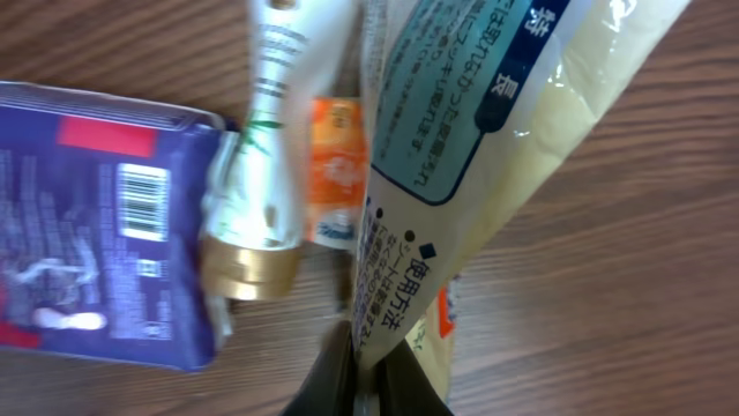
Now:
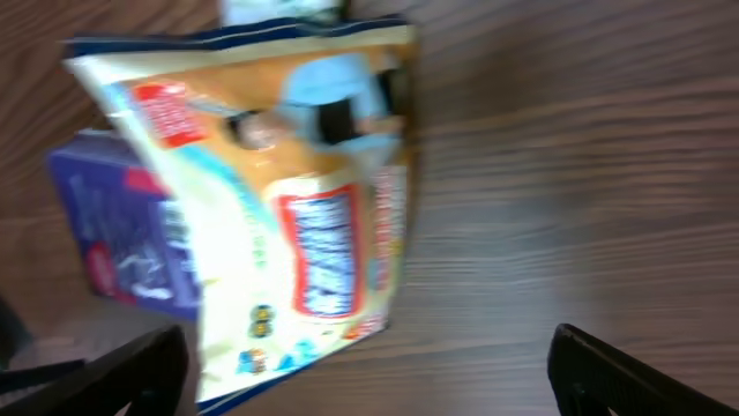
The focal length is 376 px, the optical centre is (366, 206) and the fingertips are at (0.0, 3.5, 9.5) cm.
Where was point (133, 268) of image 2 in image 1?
[46, 280]
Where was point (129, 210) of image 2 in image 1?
[61, 182]
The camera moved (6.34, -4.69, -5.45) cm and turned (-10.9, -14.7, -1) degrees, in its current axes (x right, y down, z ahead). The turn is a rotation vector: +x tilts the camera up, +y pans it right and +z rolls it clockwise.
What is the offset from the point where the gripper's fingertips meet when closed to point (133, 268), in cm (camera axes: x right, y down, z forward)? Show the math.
In image 1: (46, 280)
Lens distortion: small
Corrected for the turn = (46, 280) rotated by (10.9, 14.7, 1) degrees = (188, 198)
Shift in y = 198 − 268 = -70 px
Pixels from centre = 198 − 206 = -8 px
Depth = (focal length × move down − pixels from centre × move ahead) / shift = (376 × (-4.69) − (-8) × (-5.45)) / (-70) = (-1763.44 − 43.6) / (-70) = -1807.04 / (-70) = 25.8 cm
Right of the camera ≈ -16.2 cm
Down from the camera ≈ 4.3 cm
Offset = (right, down, depth) − fingertips = (-16.2, 4.3, 25.8) − (0.0, 3.5, 9.5) = (-16.2, 0.8, 16.3) cm
Between the fingers? no
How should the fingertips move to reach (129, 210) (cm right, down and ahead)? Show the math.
In image 1: (61, 182)
Lens distortion: small
Corrected for the turn = (61, 182) rotated by (10.9, 14.7, 1) degrees = (191, 113)
Shift in y = 113 − 210 = -97 px
Pixels from centre = 113 − 206 = -93 px
Depth = (focal length × move down − pixels from centre × move ahead) / shift = (376 × (-4.69) − (-93) × (-5.45)) / (-97) = (-1763.44 − 506.85) / (-97) = -2270.29 / (-97) = 23.4 cm
Right of the camera ≈ -14.9 cm
Down from the camera ≈ 0.3 cm
Offset = (right, down, depth) − fingertips = (-14.9, 0.3, 23.4) − (0.0, 3.5, 9.5) = (-14.9, -3.2, 13.9) cm
Between the fingers? no
